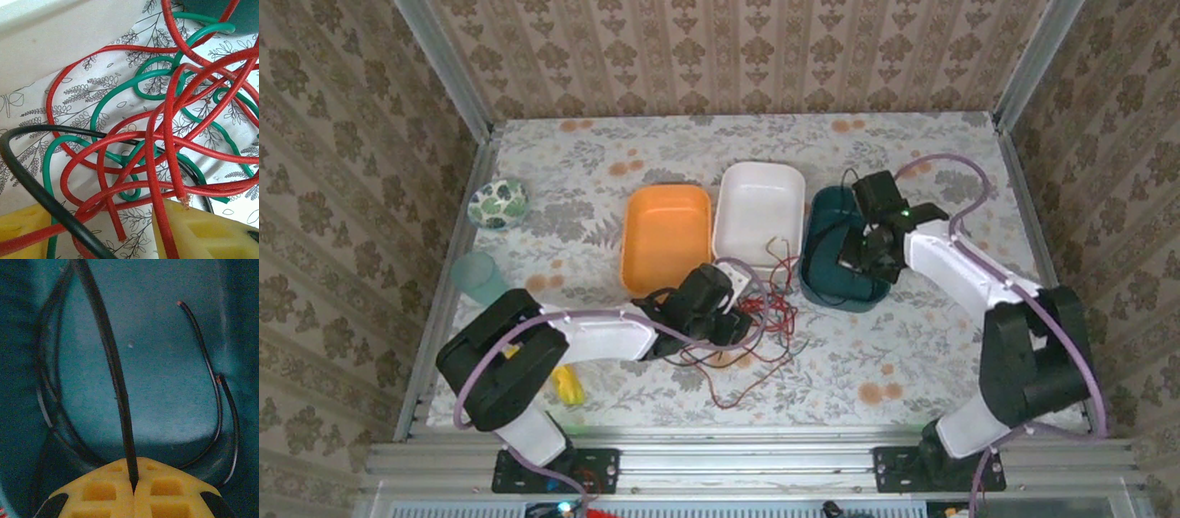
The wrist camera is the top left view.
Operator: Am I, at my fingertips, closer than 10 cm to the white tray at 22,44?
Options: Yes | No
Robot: Yes
